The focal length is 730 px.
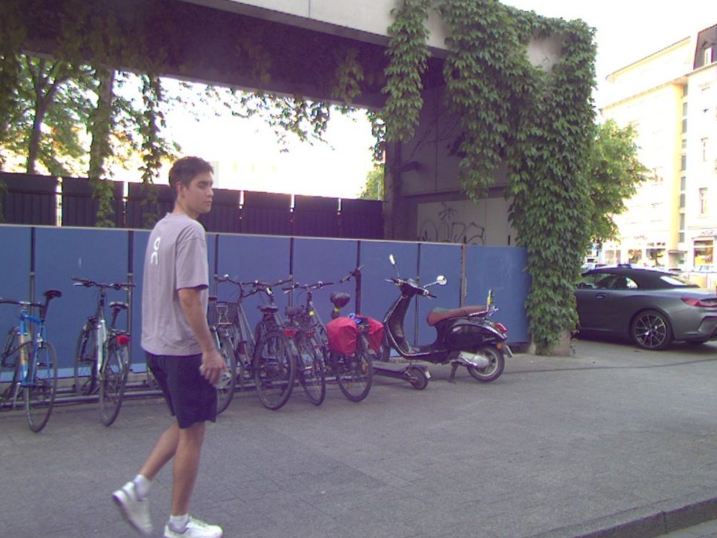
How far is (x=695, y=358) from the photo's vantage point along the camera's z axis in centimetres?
1154

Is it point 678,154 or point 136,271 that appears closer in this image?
point 136,271

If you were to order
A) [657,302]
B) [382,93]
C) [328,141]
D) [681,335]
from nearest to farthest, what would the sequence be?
1. [382,93]
2. [657,302]
3. [681,335]
4. [328,141]

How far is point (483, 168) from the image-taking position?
35.6 ft

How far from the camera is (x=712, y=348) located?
6.45 metres

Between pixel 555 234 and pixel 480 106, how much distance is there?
91.1 inches

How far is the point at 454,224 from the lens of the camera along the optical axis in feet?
43.6

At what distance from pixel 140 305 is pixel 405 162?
10.7 metres

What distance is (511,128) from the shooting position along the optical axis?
10.8 metres

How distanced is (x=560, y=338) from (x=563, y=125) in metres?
3.21

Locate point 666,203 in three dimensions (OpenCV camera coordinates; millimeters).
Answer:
(26943, -5541, 65233)

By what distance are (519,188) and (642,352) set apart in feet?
10.7

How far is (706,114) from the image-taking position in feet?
197

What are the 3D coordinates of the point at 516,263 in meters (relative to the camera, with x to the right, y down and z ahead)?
(2.41, -0.07, 11.29)

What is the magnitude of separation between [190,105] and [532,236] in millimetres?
16015

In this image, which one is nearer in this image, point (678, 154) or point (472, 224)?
point (472, 224)

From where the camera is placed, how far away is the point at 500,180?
36.7ft

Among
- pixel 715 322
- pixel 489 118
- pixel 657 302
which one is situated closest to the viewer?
pixel 715 322

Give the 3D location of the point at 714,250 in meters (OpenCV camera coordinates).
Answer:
(28.60, -1.46, 60.06)

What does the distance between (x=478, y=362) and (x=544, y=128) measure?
13.9ft

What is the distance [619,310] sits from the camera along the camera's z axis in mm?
13349

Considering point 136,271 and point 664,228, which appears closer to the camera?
point 136,271

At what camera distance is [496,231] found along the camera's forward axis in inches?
491
